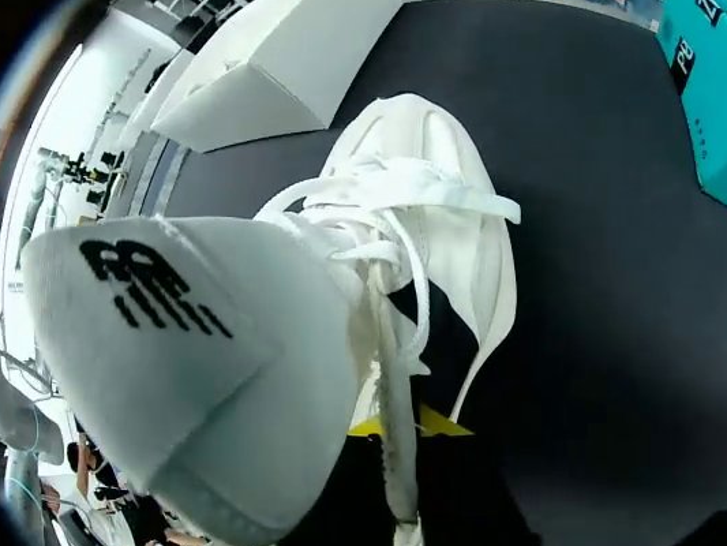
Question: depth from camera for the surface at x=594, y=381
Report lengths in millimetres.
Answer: Roughly 147 mm

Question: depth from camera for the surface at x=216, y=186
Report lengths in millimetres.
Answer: Roughly 432 mm

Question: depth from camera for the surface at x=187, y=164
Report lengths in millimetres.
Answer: Roughly 541 mm

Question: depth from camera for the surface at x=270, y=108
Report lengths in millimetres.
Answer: Roughly 286 mm

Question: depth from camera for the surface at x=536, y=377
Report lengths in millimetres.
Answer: Roughly 171 mm

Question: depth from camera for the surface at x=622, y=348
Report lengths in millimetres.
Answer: Roughly 140 mm

